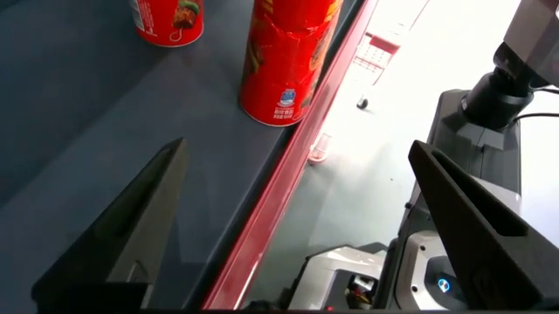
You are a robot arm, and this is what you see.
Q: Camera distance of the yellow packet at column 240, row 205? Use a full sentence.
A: There isn't a yellow packet in this view.
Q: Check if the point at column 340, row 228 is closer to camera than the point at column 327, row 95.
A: Nope.
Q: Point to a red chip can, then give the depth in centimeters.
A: column 287, row 52, 19.8 cm
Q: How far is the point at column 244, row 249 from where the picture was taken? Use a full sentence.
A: The depth of the point at column 244, row 249 is 20.1 cm.
